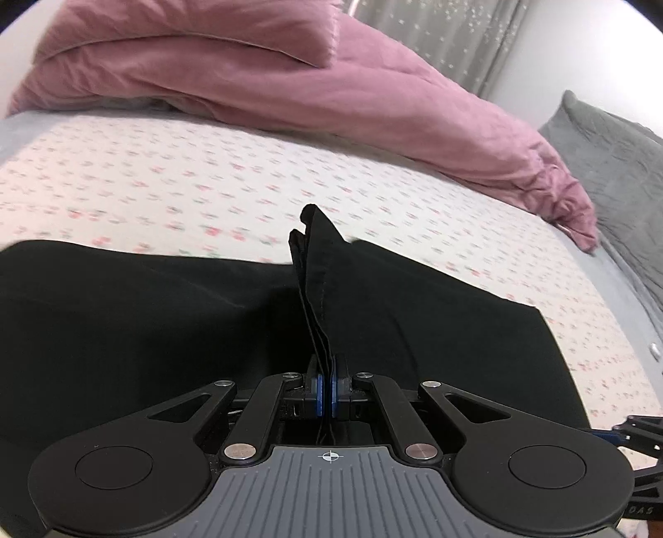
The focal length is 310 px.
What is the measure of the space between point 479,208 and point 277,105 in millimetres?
435

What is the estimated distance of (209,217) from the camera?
10.65 inches

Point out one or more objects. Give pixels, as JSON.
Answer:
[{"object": "grey quilted blanket", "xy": [613, 152]}, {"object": "pants", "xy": [314, 265]}]

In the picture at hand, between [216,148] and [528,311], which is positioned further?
[216,148]

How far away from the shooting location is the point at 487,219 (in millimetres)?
535

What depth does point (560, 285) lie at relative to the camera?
0.452m

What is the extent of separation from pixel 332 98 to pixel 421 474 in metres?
0.535

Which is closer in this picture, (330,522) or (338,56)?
(330,522)

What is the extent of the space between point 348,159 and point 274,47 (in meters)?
0.241

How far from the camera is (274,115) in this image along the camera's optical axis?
459 mm

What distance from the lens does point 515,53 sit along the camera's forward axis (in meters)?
1.523

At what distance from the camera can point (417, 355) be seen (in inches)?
7.83

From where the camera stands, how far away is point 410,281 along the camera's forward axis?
260 millimetres

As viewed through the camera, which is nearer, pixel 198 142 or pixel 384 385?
pixel 384 385

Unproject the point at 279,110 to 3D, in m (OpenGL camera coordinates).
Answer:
(-0.089, 0.290, -0.450)

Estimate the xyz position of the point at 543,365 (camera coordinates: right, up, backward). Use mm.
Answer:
(207, -80, -245)

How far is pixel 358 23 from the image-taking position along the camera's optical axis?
50.8 centimetres

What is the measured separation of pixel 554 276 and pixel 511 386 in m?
0.383
